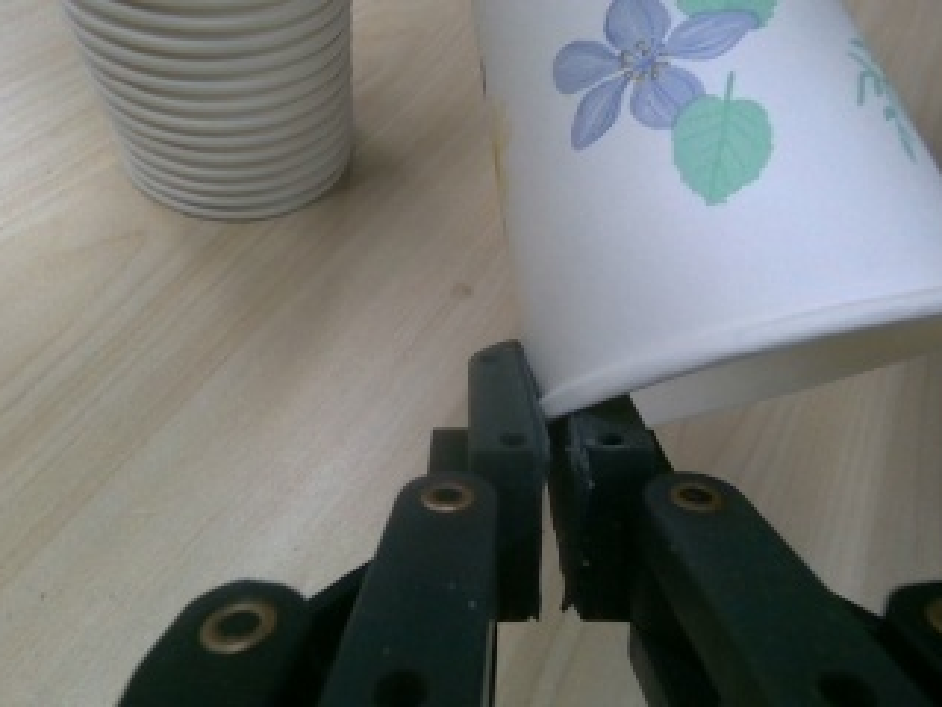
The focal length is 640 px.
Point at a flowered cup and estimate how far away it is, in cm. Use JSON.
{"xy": [734, 192], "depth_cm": 7.9}
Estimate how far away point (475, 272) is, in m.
0.20
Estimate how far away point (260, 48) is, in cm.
15.4
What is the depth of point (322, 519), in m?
0.15
